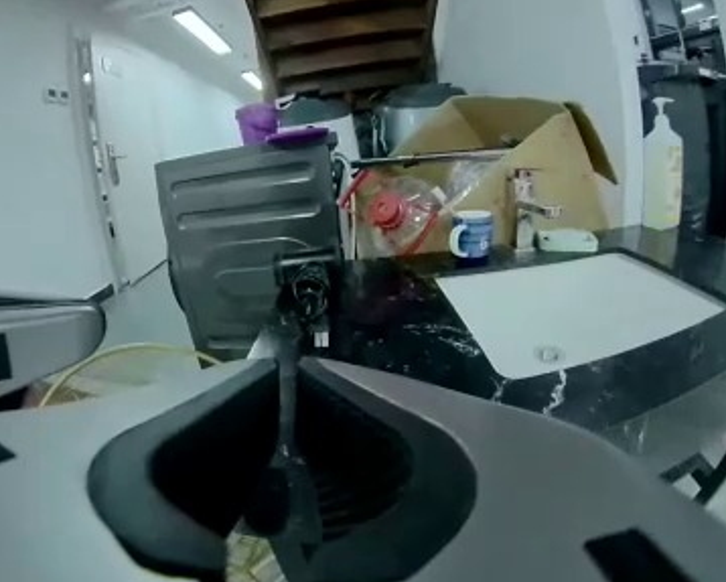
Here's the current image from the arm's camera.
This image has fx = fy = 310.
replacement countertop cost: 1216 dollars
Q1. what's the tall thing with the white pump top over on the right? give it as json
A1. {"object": "pump bottle"}

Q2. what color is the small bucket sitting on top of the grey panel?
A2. purple

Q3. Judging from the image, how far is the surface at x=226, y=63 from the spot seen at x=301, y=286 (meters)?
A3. 4.55 m

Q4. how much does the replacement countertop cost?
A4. the replacement countertop costs 1216 dollars.

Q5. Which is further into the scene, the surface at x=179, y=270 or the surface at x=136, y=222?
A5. the surface at x=136, y=222

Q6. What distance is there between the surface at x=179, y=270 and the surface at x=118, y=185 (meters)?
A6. 1.81 m

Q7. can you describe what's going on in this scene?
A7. a gripper is in front of a dark, marbled counter with a sink and faucet, in a white-walled indoor space. there's an open cardboard box and assorted containers behind the counter, plus a dark grey panel to the left. wooden stairs rise at the back and a white door is off to the left.

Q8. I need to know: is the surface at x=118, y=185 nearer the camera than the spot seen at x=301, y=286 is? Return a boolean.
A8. false

